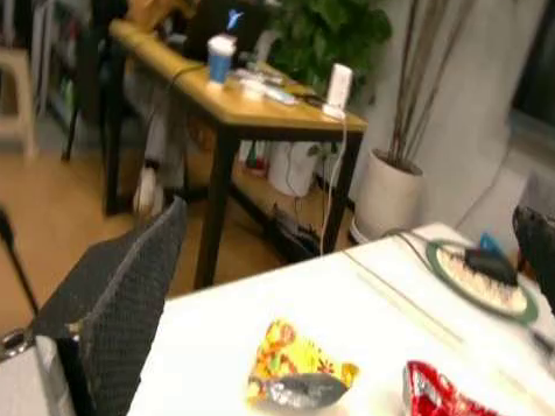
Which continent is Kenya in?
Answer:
Africa
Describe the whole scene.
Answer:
A white tabletop in the foreground holds a yellow patterned wrapper, a shiny red wrapper and a round item with a green rim. Behind it stands a wooden-topped table with black legs, with a cup and other items on it. There are green leaves and a white pot near the wall.
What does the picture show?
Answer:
It shows an indoor room with wrappers on a white table and a cluttered wooden-topped table behind it.
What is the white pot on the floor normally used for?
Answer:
It is normally used for holding a plant.
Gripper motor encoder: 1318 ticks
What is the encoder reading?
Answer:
1318 ticks
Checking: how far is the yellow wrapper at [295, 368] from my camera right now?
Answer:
Roughly 0.35 m
